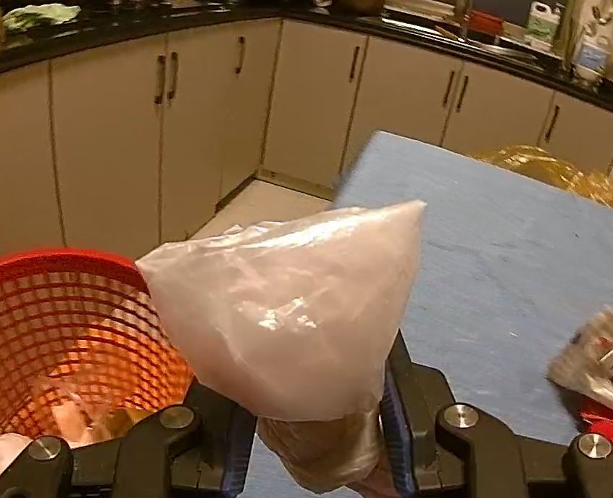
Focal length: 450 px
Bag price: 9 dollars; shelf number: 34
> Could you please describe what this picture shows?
A gripper holds a whitish plastic bag beside a blue-topped table and a red basket, in a kitchen with pale cabinets and a dark countertop.
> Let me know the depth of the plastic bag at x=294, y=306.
0.073 m
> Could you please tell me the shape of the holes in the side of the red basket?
Roughly square
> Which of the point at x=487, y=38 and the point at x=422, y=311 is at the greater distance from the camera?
the point at x=487, y=38
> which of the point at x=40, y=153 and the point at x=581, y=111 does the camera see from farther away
the point at x=581, y=111
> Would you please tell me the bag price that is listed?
The listed bag price is 9 dollars.
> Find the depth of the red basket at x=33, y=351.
0.296 m
